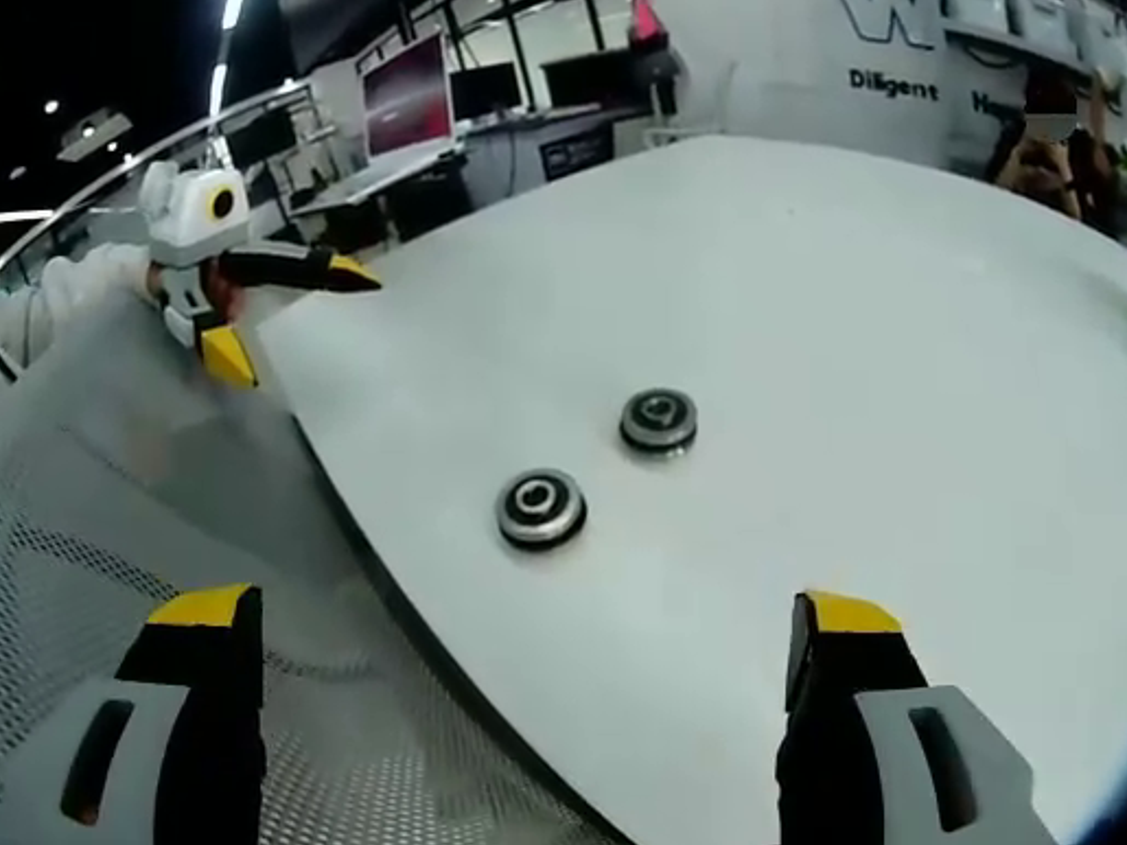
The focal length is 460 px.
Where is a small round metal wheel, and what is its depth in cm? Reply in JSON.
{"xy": [543, 511], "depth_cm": 20.5}
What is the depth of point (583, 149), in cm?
214.8
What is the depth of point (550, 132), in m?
2.02
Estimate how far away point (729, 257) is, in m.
0.42
